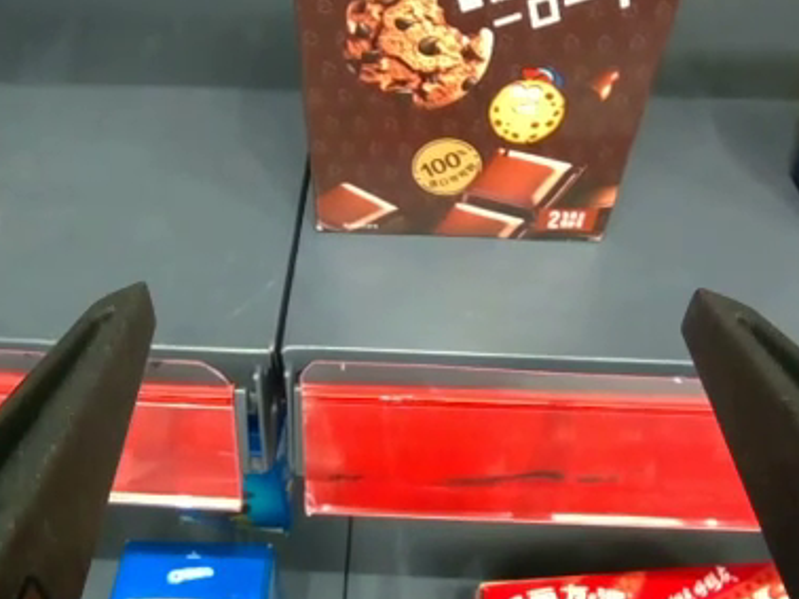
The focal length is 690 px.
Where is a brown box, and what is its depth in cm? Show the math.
Position in the image: (485, 47)
Edges: (307, 94), (647, 94)
Apparent span = 647 - 307 = 340 px
Real span ~ 9.2 cm
Distance from the camera = focal length * real span / apparent span = 690 * 9.2 / 340 = 18.7 cm
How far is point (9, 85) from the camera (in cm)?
27.6
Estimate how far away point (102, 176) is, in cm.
24.1
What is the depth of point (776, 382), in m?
0.098
